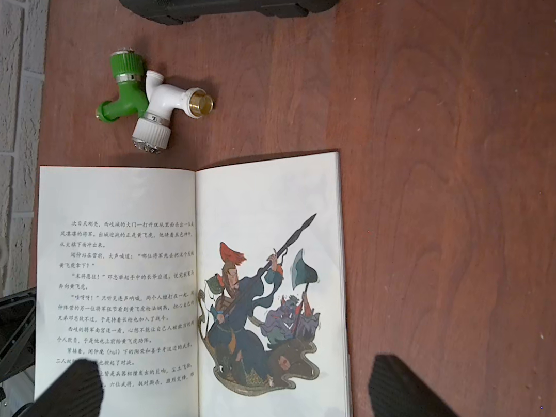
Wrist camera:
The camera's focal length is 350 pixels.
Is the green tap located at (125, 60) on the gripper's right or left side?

left

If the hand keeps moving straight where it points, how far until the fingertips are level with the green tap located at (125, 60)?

around 14.3 inches

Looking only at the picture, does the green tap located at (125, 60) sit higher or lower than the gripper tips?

higher

